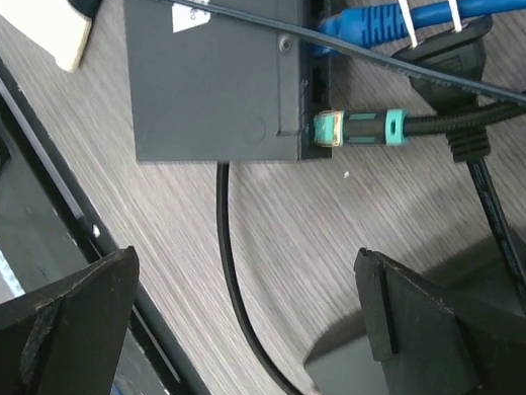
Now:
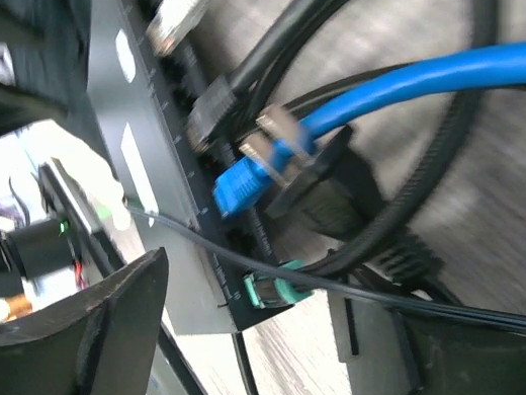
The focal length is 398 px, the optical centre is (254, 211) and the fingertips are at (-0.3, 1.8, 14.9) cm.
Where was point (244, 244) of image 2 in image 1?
[319, 86]
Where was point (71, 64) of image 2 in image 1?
out of view
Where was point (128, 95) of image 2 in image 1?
out of view
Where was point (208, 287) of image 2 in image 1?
[275, 109]
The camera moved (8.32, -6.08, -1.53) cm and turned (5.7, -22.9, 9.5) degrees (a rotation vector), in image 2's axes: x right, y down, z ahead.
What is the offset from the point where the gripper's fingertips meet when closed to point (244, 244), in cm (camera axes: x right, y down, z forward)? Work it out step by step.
Match in image 1: (319, 86)
Lens distortion: small
Corrected for the turn = (319, 86) rotated by (-5.7, 22.9, -9.5) degrees = (476, 89)
Shift in x = 476 - 244 = 232 px
Pixels from centre = 476 - 254 = 222 px
Depth = (focal length × move right - pixels from centre × move ahead) / shift = (398 × 8.32 - 222 × (-1.53)) / 232 = (3311.36 - (-339.66)) / 232 = 3651.02 / 232 = 15.7 cm
Right of the camera = (x - centre x) × depth / focal length = (244 - 254) × 15.7 / 398 = -0.4 cm
Down from the camera = (y - centre y) × depth / focal length = (244 - 211) × 15.7 / 398 = 1.3 cm
Offset = (right, down, depth) - fingertips = (-0.4, 1.3, 15.7) - (-0.3, 1.8, 14.9) = (-0.1, -0.5, 0.8) cm
Is that point where the fingertips would close? maybe
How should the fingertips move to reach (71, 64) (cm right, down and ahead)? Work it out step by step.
Match in image 1: out of view, so can't triangulate
Depth by eye ≈ 30.7 cm
Right of the camera ≈ -14.3 cm
Down from the camera ≈ -11.5 cm
Offset = (right, down, depth) - fingertips = (-14.3, -11.5, 30.7) - (-0.3, 1.8, 14.9) = (-14.0, -13.3, 15.8) cm
Is that point where the fingertips would close? no
